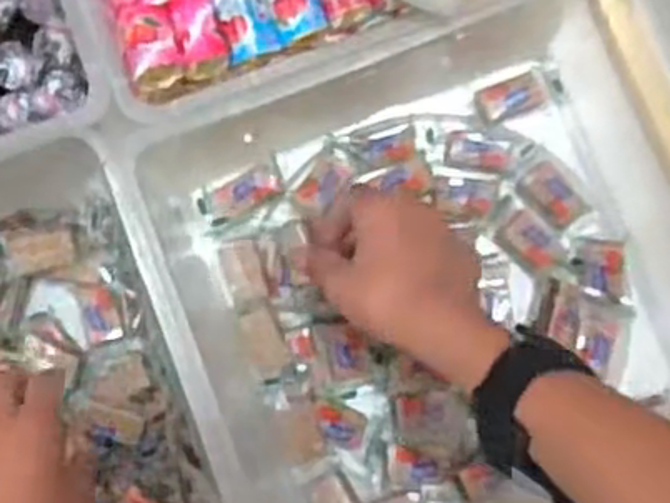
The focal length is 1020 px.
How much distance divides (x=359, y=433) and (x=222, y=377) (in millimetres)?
90

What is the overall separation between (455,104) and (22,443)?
0.328 m

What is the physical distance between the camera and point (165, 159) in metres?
0.656

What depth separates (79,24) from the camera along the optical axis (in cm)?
51.5

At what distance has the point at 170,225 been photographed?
0.642 meters

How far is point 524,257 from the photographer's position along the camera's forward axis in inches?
25.18

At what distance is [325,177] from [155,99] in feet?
0.469

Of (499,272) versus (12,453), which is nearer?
(12,453)

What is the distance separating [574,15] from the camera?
628mm

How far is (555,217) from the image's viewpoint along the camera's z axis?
644mm

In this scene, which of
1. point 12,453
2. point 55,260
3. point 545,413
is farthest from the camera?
point 55,260

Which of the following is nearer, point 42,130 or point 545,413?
point 545,413

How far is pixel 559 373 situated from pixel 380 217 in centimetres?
14.2

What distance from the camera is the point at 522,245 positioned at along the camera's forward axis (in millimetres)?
639

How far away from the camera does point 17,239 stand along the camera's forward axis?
1.967 ft

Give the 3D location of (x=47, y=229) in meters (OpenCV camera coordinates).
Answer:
(-0.177, -0.013, 0.618)

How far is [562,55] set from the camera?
63.2 cm

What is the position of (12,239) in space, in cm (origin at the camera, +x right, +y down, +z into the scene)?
(-19.4, -0.7, 59.9)

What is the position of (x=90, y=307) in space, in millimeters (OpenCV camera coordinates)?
(-153, 35, 635)

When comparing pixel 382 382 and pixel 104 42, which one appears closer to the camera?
pixel 104 42

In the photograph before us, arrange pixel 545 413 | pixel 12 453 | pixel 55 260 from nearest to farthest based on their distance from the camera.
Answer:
1. pixel 545 413
2. pixel 12 453
3. pixel 55 260

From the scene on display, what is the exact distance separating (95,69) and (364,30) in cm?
14.3

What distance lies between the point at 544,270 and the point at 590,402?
0.206m
